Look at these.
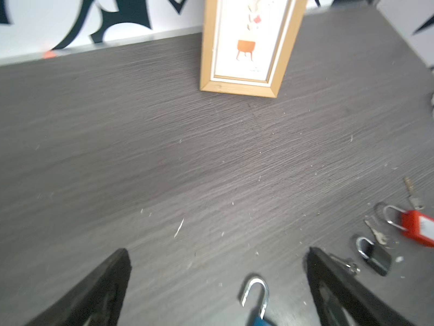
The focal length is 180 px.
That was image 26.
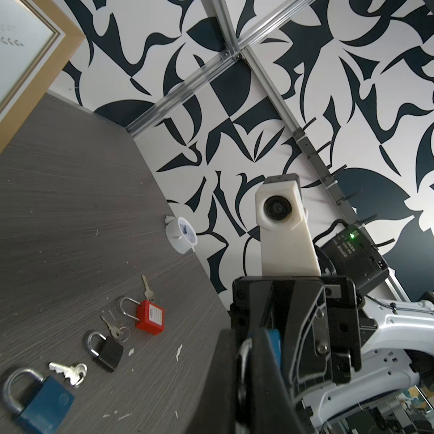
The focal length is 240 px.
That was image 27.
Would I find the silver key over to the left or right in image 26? Right.
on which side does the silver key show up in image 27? Left.
